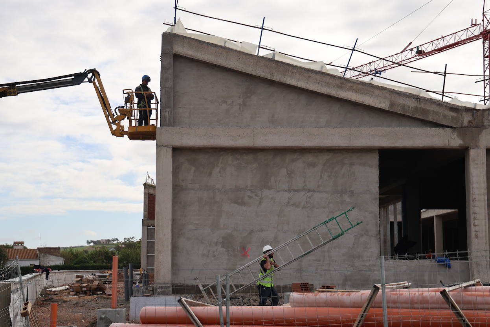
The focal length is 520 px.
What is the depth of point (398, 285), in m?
7.871
